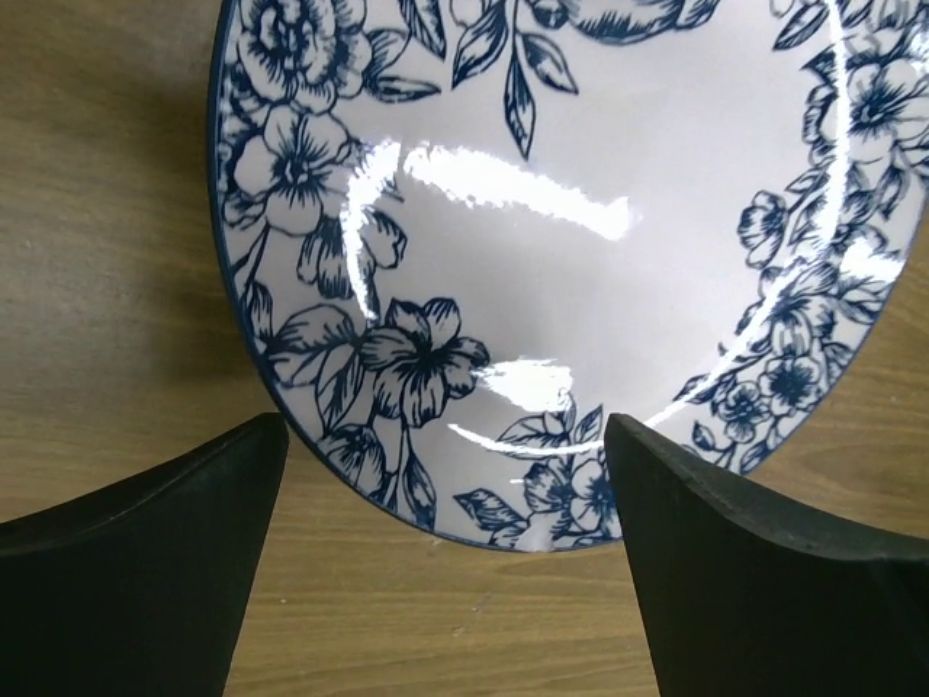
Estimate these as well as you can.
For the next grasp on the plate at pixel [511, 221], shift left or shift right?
My answer: right.
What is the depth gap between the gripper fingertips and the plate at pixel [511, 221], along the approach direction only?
Still 1.7 inches.
